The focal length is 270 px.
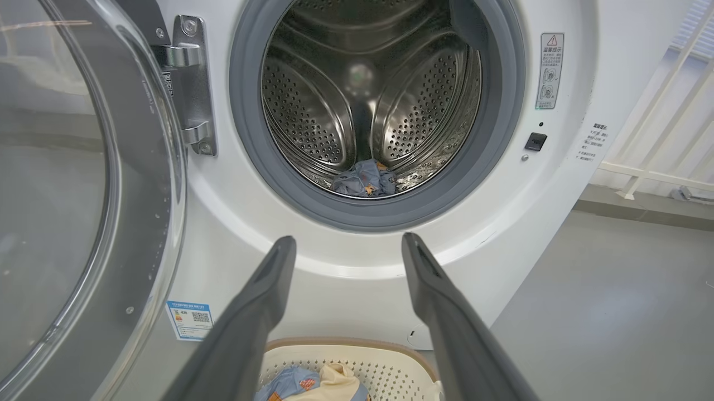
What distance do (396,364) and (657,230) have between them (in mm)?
1520

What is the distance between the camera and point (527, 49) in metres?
0.283

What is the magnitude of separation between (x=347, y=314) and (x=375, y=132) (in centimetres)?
40.0

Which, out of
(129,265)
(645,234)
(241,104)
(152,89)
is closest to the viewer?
(152,89)

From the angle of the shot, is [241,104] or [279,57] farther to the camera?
[279,57]

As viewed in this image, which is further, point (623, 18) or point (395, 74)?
point (395, 74)

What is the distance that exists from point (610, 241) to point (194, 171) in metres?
1.411

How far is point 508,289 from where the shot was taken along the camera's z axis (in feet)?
1.481

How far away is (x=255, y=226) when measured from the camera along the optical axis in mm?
379

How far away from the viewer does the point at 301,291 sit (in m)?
0.427

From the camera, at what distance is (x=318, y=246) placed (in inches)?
16.00

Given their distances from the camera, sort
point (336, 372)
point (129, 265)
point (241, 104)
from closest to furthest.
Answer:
point (129, 265)
point (241, 104)
point (336, 372)

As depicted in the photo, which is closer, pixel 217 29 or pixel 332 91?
pixel 217 29

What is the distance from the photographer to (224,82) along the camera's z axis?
0.920 feet

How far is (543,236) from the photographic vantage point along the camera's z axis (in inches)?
15.62

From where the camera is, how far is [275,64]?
56.4 centimetres

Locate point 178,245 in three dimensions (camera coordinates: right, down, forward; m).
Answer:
(-0.116, 0.034, 0.176)

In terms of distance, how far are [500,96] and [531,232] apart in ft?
0.677

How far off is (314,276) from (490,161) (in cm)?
29.2

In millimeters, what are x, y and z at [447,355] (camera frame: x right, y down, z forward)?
(21, 37, 61)

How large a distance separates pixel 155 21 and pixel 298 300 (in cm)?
39.1

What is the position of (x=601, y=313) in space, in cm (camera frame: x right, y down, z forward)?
(67.0, 33.0, 71.5)

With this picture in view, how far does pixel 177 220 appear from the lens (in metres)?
0.166
